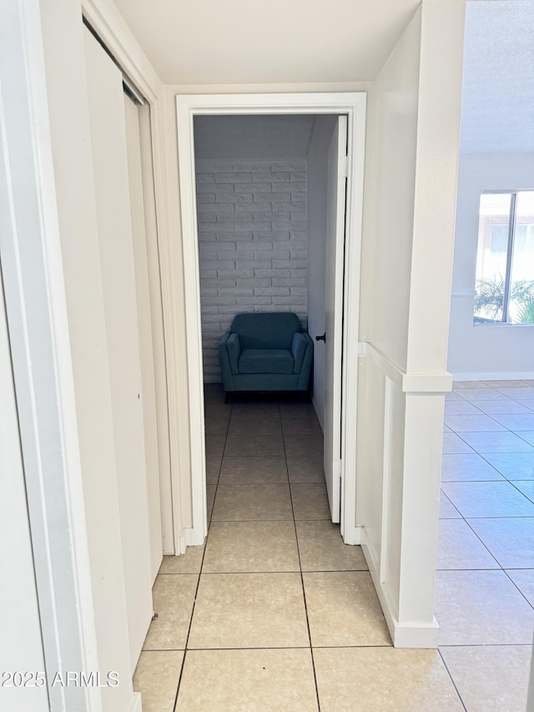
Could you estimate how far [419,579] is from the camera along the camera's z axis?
159 centimetres

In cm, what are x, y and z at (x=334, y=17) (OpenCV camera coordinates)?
(20, -103, 143)

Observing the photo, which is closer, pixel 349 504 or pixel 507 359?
pixel 349 504

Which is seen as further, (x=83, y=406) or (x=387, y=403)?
(x=387, y=403)

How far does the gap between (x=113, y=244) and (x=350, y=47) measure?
3.58ft

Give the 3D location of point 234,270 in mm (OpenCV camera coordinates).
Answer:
(-347, -920, 5074)

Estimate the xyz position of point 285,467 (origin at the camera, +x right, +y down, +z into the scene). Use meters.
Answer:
(0.13, 0.74, 3.14)

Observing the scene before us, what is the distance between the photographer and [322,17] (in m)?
1.43

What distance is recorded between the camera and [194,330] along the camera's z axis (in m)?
2.14

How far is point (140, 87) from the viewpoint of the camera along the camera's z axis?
1.68 metres

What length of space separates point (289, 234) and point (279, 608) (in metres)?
3.91

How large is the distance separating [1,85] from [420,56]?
1.13 m

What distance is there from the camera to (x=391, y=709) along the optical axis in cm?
139

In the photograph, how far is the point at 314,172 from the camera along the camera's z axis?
4172 millimetres

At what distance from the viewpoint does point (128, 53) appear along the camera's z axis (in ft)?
4.89

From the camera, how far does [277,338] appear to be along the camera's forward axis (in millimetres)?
4914

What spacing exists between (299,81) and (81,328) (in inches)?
60.4

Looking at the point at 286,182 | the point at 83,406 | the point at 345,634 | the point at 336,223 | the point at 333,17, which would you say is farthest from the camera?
the point at 286,182

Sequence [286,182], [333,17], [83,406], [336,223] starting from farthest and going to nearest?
[286,182] > [336,223] > [333,17] > [83,406]

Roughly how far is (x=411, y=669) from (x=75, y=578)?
46.1 inches

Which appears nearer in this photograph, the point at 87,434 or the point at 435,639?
the point at 87,434

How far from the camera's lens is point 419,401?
1.51 metres

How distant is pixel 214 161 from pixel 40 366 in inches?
177
